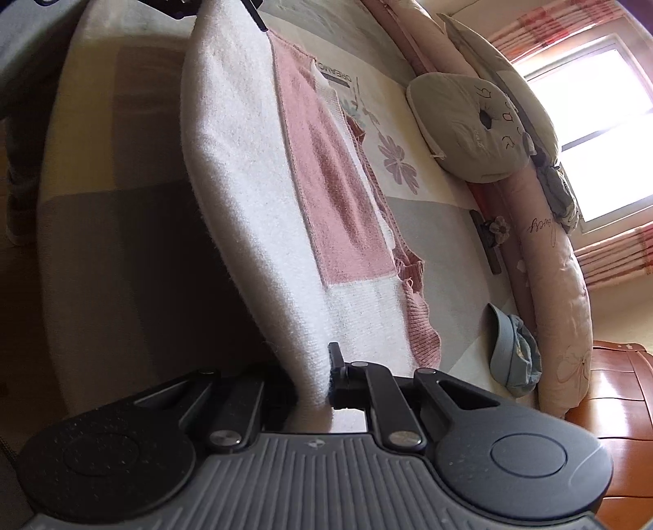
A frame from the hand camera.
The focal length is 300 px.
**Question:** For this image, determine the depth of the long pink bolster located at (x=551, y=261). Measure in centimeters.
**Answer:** Around 63.4 centimeters.

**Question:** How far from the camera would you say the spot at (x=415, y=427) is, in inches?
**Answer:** Around 2.4 inches.

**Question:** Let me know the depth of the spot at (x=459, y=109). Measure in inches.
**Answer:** Around 22.7 inches.

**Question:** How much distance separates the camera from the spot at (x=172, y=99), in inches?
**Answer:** Around 7.9 inches.

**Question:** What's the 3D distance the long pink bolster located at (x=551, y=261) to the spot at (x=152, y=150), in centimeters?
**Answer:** Around 87.4 centimeters.

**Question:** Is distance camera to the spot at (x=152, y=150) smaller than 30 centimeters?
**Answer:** Yes.

